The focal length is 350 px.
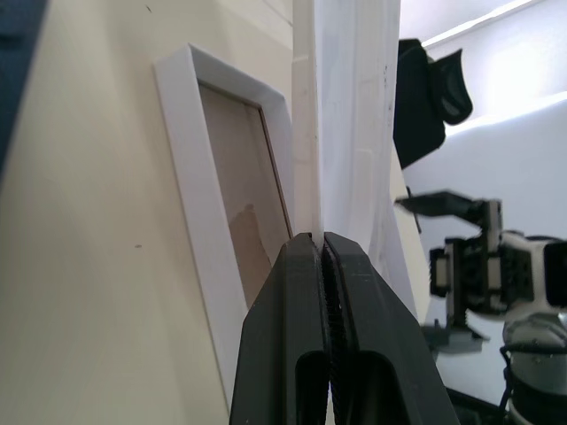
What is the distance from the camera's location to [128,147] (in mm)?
155

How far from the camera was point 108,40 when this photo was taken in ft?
0.516

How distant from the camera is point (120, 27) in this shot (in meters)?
0.165

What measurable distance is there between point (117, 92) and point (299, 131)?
0.351ft

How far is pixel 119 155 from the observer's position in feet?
0.488

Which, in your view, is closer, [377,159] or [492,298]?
[377,159]

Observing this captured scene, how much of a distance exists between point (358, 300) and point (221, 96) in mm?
187

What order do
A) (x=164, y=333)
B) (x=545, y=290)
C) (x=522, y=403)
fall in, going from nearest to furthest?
(x=164, y=333)
(x=545, y=290)
(x=522, y=403)

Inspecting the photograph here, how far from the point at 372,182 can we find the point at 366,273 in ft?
0.307

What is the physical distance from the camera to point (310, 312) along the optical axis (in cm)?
6.3

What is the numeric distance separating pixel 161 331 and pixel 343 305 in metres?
0.106

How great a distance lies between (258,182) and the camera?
0.235 meters

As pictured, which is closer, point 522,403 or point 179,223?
point 179,223

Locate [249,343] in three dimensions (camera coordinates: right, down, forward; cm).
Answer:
(-0.6, 2.3, 6.2)

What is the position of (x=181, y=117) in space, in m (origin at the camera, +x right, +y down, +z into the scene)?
(-0.049, -0.047, 0.170)

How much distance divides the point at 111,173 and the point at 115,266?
0.127ft

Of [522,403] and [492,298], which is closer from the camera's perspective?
[492,298]

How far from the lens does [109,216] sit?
13.7cm

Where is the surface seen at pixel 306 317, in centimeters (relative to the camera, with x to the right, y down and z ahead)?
(0.4, 1.8, 6.2)

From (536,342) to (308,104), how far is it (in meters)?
0.324

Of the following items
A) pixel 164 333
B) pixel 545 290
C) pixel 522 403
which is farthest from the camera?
pixel 522 403

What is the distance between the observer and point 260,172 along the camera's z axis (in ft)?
0.788

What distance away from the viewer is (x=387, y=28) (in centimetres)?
15.1
